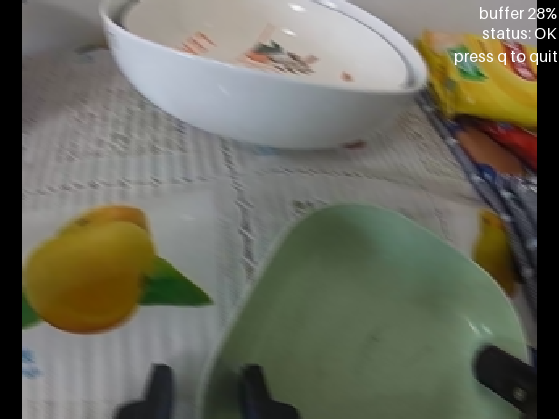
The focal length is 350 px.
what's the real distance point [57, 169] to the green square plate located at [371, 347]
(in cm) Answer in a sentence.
Going straight from point [57, 169] to the green square plate located at [371, 347] covers 18.0 cm.
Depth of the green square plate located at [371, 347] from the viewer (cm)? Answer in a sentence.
Looking through the camera, the green square plate located at [371, 347] is about 14.1 cm away.
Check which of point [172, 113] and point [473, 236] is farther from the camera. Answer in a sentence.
In this photo, of point [172, 113] and point [473, 236], the more distant one is point [473, 236].
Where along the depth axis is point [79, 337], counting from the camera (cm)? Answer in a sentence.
From where the picture was taken, point [79, 337] is about 11.1 cm away.
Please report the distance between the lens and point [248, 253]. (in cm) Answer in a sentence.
The scene depth at point [248, 253] is 15.3 cm.
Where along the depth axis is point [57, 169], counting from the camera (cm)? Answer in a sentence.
The distance between the lens and point [57, 169] is 16.0 cm.
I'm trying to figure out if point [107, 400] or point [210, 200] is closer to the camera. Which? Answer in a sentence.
Checking point [107, 400] against point [210, 200], the one with less depth is point [107, 400].
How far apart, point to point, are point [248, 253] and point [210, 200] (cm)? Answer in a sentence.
In the real scene, point [248, 253] and point [210, 200] are separated by 3.2 cm, point to point.
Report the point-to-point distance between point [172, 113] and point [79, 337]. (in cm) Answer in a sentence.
Measured in 3D, the distance from point [172, 113] to point [79, 337] is 11.7 cm.
